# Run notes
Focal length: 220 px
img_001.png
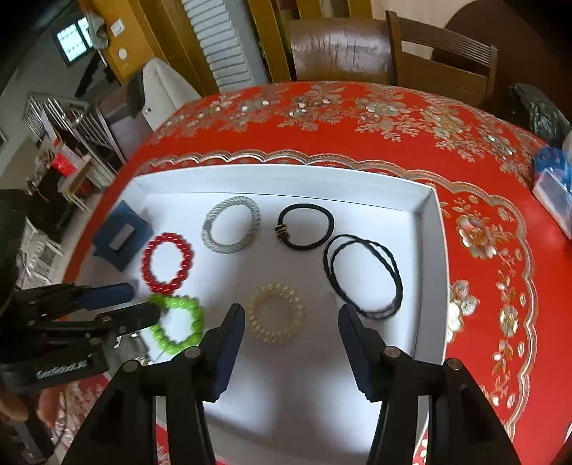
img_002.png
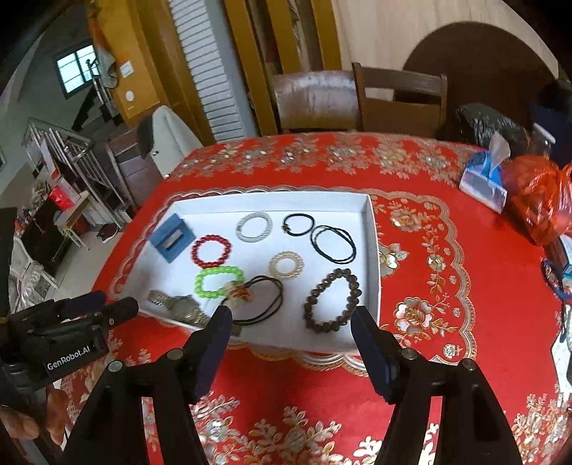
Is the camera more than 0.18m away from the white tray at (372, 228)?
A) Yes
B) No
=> A
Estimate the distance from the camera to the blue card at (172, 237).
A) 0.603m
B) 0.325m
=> B
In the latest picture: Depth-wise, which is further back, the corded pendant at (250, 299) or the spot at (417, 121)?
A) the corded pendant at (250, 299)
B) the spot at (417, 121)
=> B
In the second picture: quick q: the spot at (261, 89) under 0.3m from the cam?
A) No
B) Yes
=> A
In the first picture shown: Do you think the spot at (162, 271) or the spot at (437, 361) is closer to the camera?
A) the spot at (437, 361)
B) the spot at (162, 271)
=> A
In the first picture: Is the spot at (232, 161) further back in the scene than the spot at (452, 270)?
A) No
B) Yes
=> B
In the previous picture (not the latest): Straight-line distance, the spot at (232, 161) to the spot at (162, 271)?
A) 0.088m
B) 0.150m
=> B
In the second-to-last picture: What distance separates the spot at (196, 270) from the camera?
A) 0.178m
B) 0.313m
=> A
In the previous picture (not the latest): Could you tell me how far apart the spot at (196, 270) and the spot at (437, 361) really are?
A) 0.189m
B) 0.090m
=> A
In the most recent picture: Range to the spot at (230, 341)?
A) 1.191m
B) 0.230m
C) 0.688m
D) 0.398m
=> B
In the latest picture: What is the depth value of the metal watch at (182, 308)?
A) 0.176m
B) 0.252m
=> B
